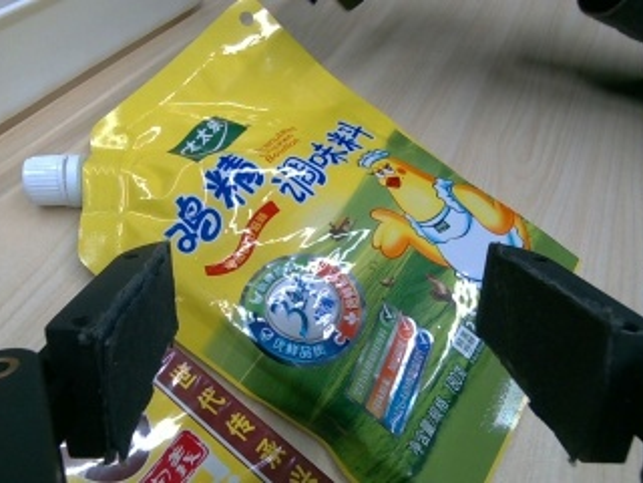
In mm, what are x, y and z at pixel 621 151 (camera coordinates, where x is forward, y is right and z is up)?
(270, 177, 53)

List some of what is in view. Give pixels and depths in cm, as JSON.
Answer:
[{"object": "white cap", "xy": [49, 180], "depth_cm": 15.9}]

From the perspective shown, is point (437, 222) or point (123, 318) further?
point (437, 222)

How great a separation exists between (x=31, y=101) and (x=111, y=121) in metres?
0.041

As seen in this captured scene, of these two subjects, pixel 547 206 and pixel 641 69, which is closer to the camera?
pixel 547 206

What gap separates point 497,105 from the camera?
0.894ft

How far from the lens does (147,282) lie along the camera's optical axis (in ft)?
0.248

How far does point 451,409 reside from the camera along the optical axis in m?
0.142

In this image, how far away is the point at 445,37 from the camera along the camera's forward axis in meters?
0.306

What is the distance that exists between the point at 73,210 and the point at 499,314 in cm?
16.3

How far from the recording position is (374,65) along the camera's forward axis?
272mm

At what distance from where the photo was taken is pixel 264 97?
0.213 m

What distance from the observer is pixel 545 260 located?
3.65 inches

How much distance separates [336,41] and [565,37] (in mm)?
184

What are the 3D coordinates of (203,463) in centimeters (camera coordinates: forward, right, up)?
(11.3, -3.1, -5.9)

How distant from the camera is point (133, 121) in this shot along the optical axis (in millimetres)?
191

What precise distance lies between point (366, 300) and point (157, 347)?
0.086 metres

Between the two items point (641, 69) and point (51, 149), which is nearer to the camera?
point (51, 149)
